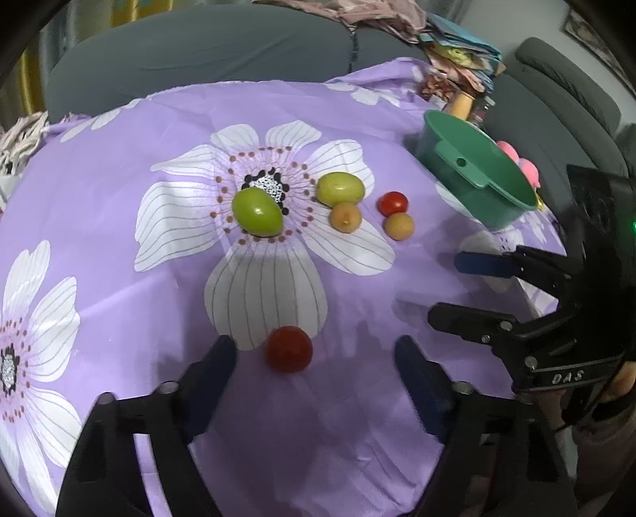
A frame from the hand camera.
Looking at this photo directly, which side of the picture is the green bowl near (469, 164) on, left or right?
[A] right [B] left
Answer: A
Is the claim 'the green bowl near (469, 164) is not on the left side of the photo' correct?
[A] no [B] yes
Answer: B
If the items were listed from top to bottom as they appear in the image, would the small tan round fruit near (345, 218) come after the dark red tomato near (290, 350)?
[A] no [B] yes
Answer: A
